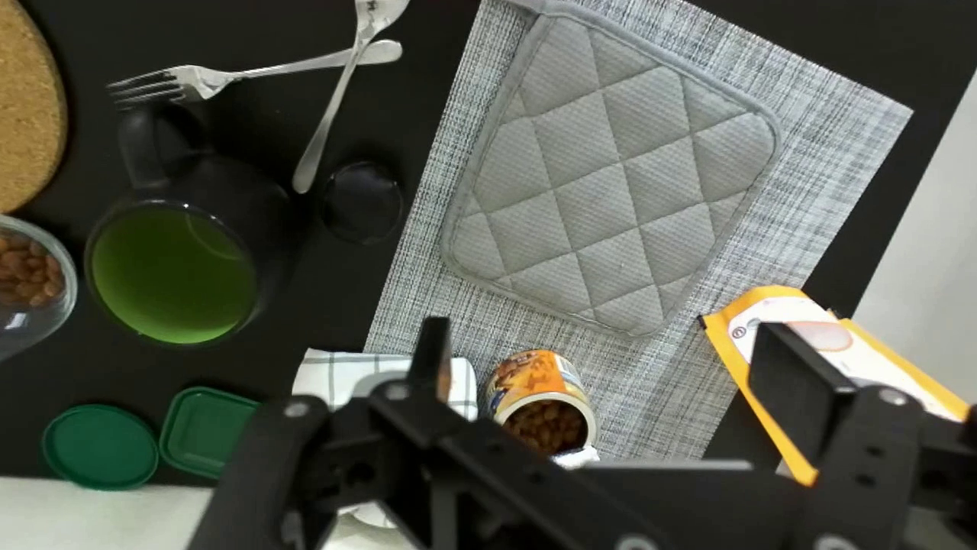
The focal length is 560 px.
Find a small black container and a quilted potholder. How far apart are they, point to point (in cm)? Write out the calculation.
Small black container: at (362, 200), depth ≈ 36.2 cm
Quilted potholder: at (611, 168), depth ≈ 40.2 cm
Gap across the image ≈ 17.1 cm
Depth gap = 40.2 - 36.2 = 4.0 cm
Distance = sqrt(gap across the image^2 + depth gap^2) = sqrt(17.1^2 + 4.0^2) = 17.6 cm
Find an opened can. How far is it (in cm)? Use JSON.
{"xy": [533, 374], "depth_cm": 44.0}
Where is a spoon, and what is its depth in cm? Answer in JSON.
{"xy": [327, 127], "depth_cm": 37.9}
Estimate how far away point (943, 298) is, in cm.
54.0
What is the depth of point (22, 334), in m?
0.386
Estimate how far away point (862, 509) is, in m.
0.076
